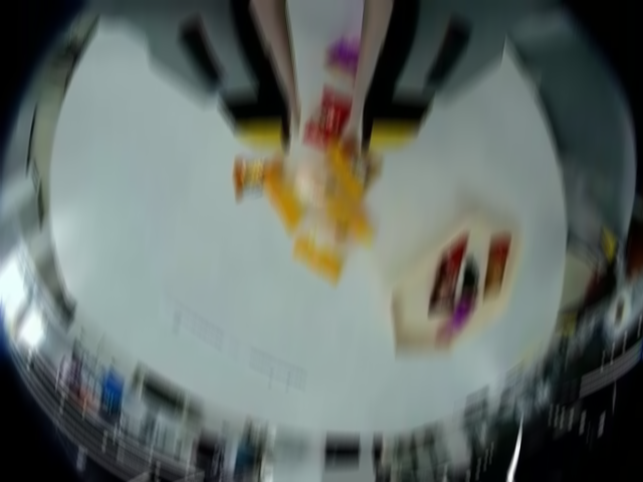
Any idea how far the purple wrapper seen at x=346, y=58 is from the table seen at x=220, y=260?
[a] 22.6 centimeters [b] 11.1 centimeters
[a]

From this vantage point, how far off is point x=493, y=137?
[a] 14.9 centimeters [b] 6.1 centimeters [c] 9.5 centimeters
[a]

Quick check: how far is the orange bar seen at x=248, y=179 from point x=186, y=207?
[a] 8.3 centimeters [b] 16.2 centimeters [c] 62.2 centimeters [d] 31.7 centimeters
[a]

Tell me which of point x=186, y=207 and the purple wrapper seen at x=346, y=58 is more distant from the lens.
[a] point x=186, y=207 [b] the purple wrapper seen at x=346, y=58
[a]

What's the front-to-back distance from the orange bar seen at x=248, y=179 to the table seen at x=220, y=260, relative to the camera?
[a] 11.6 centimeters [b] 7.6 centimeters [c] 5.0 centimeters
[c]

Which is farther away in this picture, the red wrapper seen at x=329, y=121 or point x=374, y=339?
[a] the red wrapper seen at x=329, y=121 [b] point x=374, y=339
[b]

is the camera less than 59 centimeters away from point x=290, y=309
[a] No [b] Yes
[b]

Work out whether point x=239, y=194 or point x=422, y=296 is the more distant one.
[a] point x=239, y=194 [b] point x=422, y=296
[b]

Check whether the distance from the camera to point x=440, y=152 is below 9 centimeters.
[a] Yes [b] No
[b]

